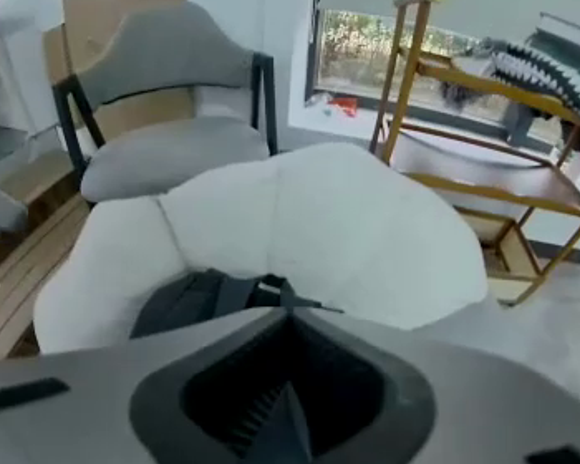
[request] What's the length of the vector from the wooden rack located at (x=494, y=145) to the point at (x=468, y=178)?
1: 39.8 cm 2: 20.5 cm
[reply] 1: 39.8 cm
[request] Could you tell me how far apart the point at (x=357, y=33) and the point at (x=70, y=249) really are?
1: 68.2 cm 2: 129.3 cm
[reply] 2: 129.3 cm
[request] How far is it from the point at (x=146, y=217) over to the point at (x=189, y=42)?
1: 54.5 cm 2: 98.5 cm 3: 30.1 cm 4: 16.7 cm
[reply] 1: 54.5 cm
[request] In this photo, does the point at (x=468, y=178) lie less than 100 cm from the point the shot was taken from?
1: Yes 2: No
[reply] 1: Yes
